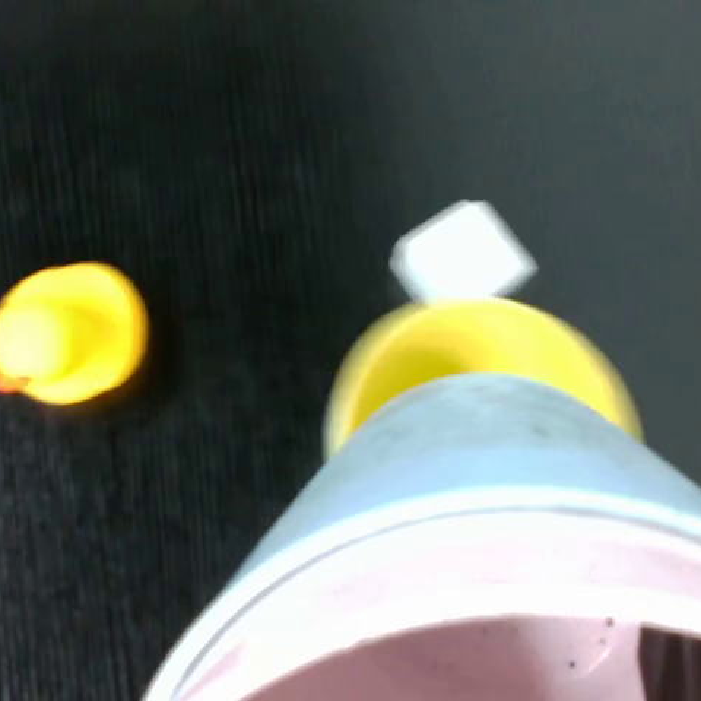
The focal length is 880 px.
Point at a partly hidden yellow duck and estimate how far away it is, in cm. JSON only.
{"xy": [66, 346], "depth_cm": 31.3}
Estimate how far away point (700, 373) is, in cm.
36.9
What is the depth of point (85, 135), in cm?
35.4
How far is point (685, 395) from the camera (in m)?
0.366
